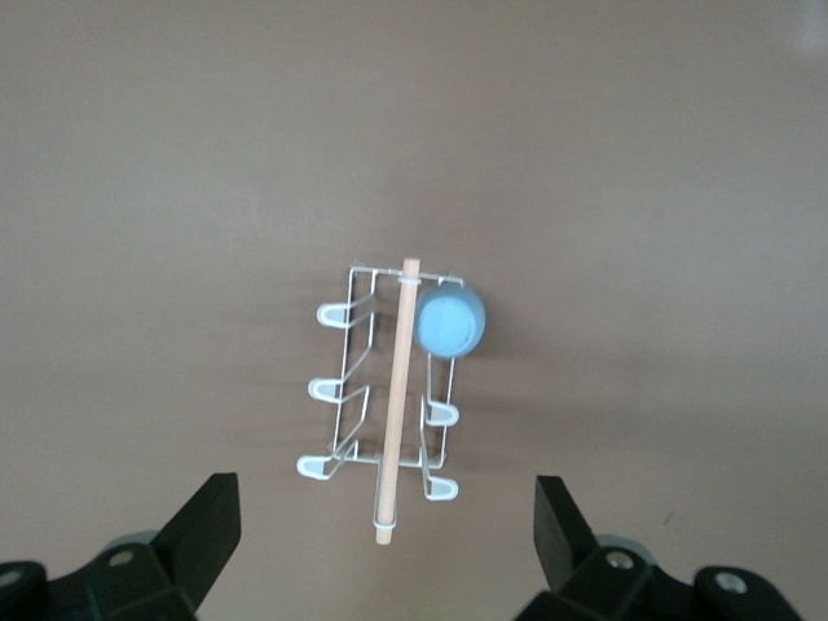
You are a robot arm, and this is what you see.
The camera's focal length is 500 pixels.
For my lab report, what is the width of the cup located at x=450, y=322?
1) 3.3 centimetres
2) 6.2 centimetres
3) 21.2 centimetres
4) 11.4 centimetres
2

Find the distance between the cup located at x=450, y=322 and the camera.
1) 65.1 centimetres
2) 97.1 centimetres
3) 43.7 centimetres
3

